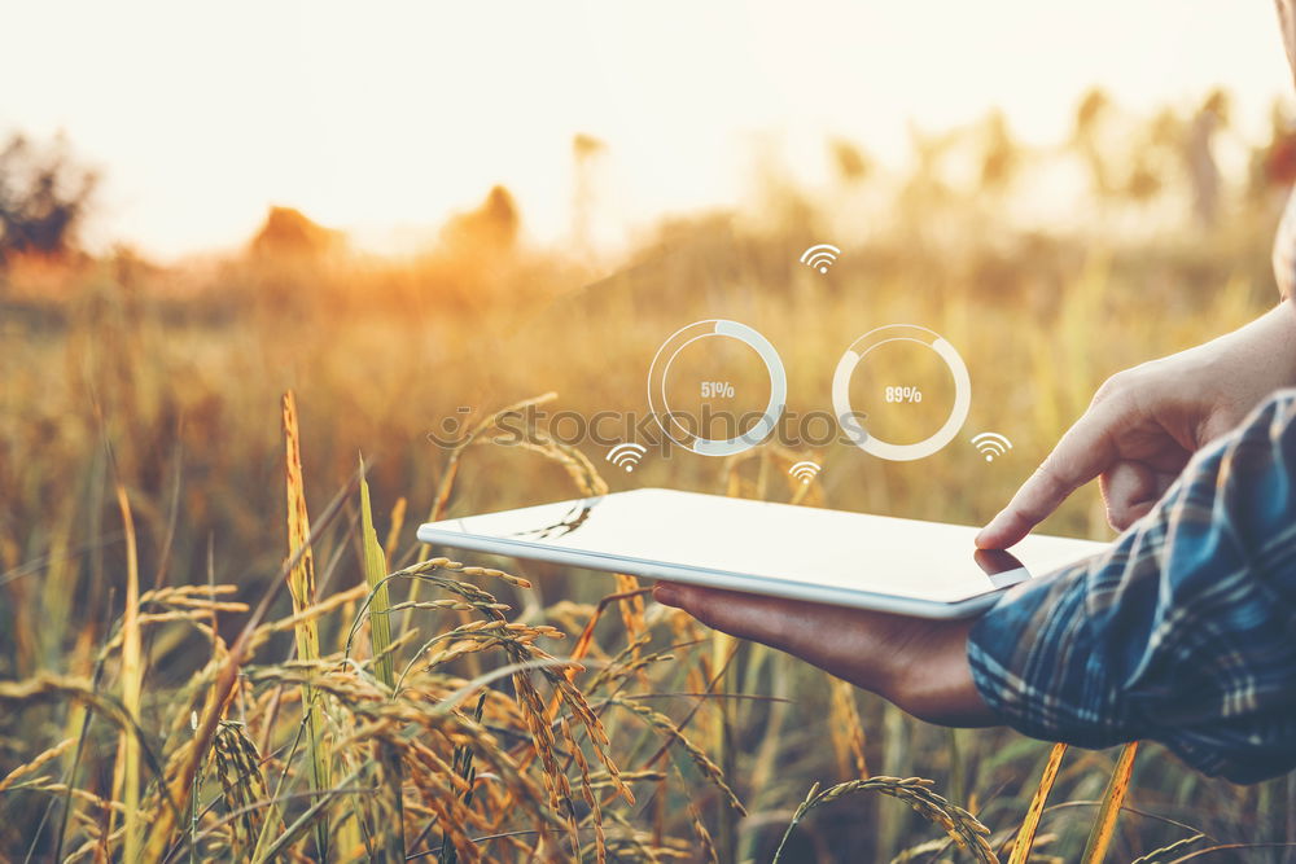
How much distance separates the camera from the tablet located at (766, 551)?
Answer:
Approximately 20.8in
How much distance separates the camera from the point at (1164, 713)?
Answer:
Approximately 16.1in
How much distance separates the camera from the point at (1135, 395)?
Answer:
Approximately 21.5in
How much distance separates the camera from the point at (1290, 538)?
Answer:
Approximately 15.3in
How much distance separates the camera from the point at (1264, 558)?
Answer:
Approximately 15.4in
